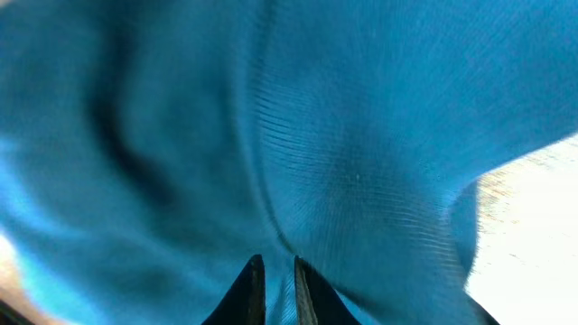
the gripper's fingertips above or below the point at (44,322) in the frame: above
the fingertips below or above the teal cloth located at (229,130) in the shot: below
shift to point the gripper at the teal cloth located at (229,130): 28 mm to the left and 25 mm up
